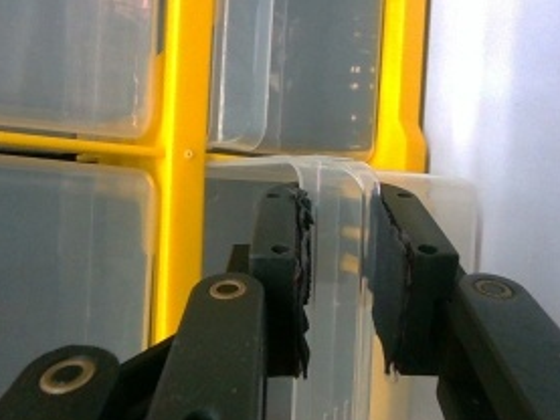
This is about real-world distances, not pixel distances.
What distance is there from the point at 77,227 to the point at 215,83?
0.055m

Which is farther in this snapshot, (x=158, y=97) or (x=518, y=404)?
(x=158, y=97)

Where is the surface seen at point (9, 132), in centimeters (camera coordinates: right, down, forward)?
(-6.3, -1.8, 10.3)

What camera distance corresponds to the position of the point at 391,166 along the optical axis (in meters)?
0.176

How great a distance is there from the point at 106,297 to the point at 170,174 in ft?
0.123

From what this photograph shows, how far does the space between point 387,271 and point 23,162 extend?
0.289 feet

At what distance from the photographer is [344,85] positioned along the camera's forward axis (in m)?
0.168

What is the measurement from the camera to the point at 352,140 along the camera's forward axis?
0.173 meters

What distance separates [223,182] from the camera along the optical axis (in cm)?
13.3

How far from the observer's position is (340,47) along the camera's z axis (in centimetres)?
16.5

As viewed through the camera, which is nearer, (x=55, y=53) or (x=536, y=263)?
(x=55, y=53)

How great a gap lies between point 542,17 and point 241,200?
128 millimetres

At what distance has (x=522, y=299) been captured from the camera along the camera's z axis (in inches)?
2.69

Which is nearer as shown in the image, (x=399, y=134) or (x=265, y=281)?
(x=265, y=281)

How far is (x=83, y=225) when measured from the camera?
0.115m

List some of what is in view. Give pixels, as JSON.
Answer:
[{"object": "clear drawer", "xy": [334, 237]}]

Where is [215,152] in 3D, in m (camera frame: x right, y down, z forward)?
(-0.019, -0.017, 0.133)

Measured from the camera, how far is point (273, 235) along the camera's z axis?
0.084 meters
